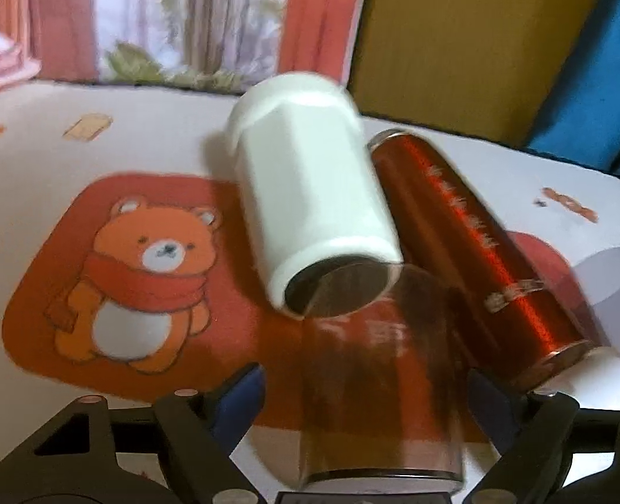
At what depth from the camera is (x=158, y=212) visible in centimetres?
29.3

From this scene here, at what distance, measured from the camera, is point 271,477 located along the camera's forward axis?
0.581ft

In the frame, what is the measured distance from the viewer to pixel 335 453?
0.139 metres

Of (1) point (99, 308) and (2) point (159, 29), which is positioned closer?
(1) point (99, 308)

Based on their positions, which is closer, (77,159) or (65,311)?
(65,311)

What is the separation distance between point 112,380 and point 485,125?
19.54 inches

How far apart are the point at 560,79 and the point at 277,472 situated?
45.4 centimetres

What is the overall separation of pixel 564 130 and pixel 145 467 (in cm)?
50.0

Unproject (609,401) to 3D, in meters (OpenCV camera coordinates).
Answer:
(0.130, 0.066, 0.153)

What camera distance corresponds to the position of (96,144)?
1.137 feet

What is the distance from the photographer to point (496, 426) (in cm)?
10.7

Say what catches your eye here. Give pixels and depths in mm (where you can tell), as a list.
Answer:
- red metallic cup (466, 249): 225 mm
- white cup (313, 202): 207 mm
- clear red-brown cup (381, 386)

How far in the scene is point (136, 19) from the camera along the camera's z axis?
0.541m

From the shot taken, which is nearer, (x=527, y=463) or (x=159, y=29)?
(x=527, y=463)

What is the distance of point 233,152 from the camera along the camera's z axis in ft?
0.893

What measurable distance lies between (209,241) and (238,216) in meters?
0.031

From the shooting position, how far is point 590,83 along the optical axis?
369mm

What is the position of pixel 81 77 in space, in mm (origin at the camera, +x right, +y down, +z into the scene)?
(-369, -275, 592)
